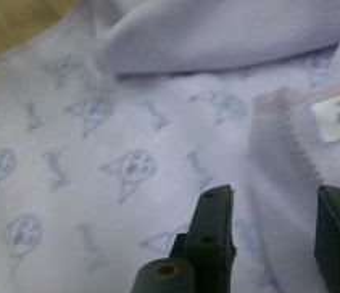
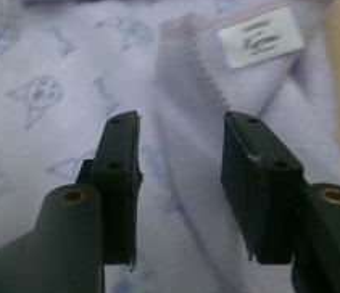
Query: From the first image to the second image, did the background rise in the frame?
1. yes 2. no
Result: 1
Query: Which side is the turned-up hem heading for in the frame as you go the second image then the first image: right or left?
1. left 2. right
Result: 2
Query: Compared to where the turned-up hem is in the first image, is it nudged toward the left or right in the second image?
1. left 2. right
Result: 1
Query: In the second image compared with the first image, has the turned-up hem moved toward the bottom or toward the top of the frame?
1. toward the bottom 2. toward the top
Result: 2
